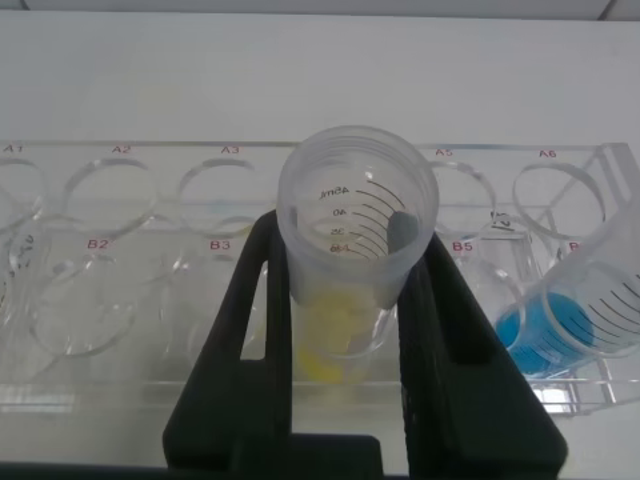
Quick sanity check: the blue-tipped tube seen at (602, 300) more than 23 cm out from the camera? no
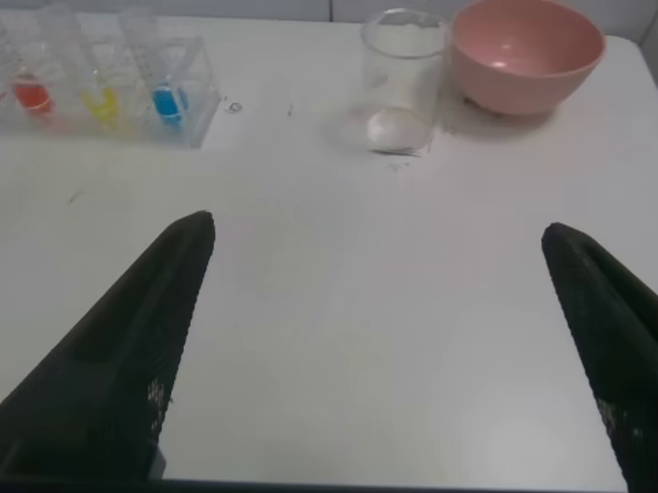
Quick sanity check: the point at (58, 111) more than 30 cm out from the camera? yes
